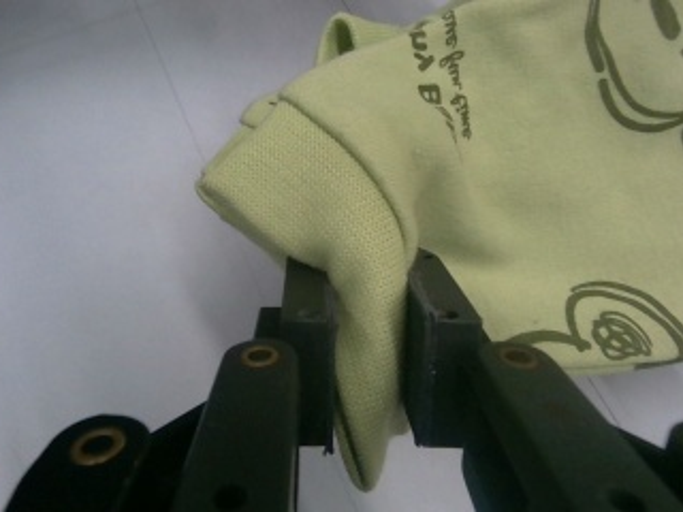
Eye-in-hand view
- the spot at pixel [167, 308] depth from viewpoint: 16.9 centimeters.
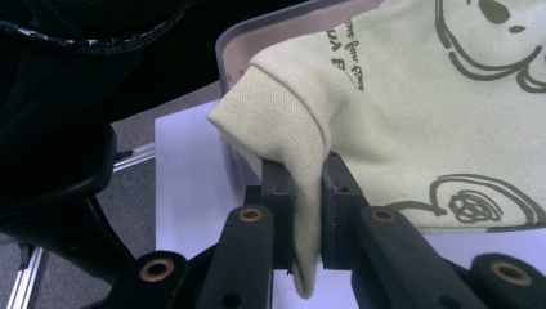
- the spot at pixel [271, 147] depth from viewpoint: 9.4 centimeters.
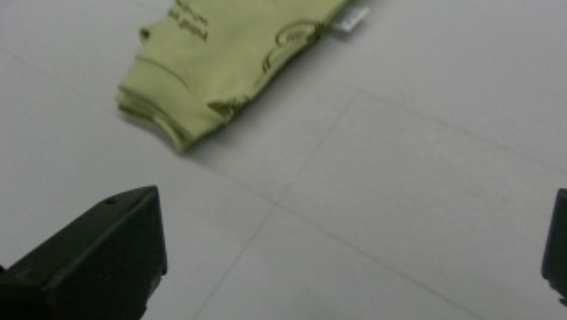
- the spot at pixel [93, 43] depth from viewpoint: 31.8 centimeters.
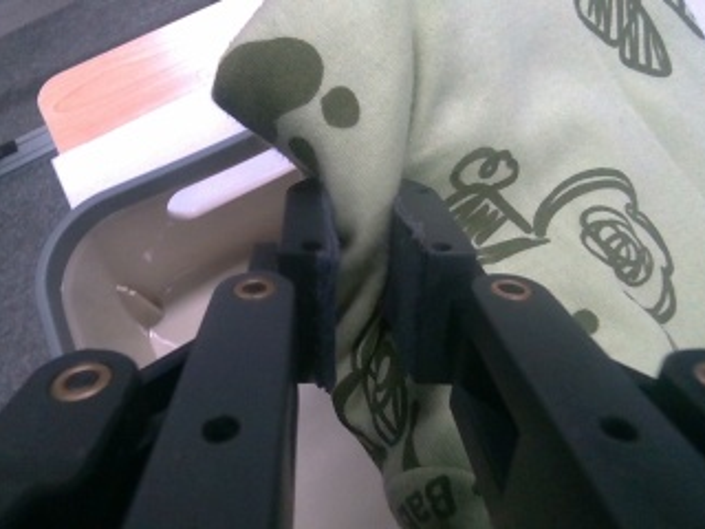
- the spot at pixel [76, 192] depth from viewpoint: 29.3 centimeters.
